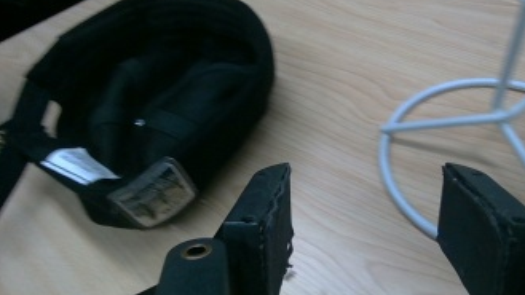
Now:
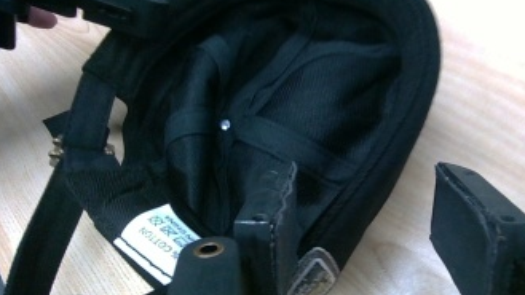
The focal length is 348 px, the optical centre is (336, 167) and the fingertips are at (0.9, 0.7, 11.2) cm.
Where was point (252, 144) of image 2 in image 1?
[154, 127]
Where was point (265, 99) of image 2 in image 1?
[164, 99]
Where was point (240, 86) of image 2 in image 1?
[153, 96]
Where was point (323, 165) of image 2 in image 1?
[201, 137]
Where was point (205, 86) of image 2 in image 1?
[121, 92]
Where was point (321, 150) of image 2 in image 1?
[200, 129]
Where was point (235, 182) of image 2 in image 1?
[142, 154]
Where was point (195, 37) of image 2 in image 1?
[116, 59]
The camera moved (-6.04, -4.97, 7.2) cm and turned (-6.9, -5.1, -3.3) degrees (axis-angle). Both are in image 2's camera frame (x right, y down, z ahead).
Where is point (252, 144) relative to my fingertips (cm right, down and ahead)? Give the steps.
In image 1: (154, 127)
Lens distortion: small
With the camera's turn undone = (154, 127) rotated by (6.9, 5.1, 3.3) degrees = (192, 77)
Disparity in y = 77 - 144 = -67 px
Pixels from centre = 77 - 167 = -90 px
Depth = (focal length * move down - pixels from centre * move ahead) / disparity = (348 * (-4.97) - (-90) * 7.2) / (-67) = (-1729.56 - (-648)) / (-67) = -1081.56 / (-67) = 16.1 cm
Right of the camera = (x - centre x) * depth / focal length = (252 - 336) * 16.1 / 348 = -3.9 cm
Down from the camera = (y - centre y) * depth / focal length = (144 - 167) * 16.1 / 348 = -1.1 cm
Offset = (right, down, depth) - fingertips = (-3.9, -1.1, 16.1) - (0.9, 0.7, 11.2) = (-4.8, -1.8, 4.9) cm
Is that point where the fingertips would close? no
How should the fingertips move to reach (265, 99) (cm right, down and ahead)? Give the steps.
In image 1: (164, 99)
Lens distortion: small
With the camera's turn undone = (164, 99) rotated by (6.9, 5.1, 3.3) degrees = (201, 49)
Disparity in x = 201 - 265 = -64 px
Pixels from centre = 201 - 336 = -135 px
Depth = (focal length * move right - pixels from centre * move ahead) / disparity = (348 * (-6.04) - (-135) * 7.2) / (-64) = (-2101.92 - (-972)) / (-64) = -1129.92 / (-64) = 17.7 cm
Right of the camera = (x - centre x) * depth / focal length = (265 - 336) * 17.7 / 348 = -3.6 cm
Down from the camera = (y - centre y) * depth / focal length = (99 - 167) * 17.7 / 348 = -3.5 cm
Offset = (right, down, depth) - fingertips = (-3.6, -3.5, 17.7) - (0.9, 0.7, 11.2) = (-4.5, -4.2, 6.5) cm
Is that point where the fingertips would close? no
